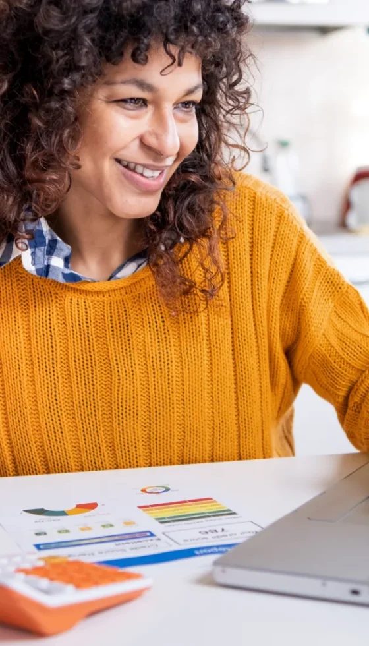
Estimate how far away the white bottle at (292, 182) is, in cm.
255.6
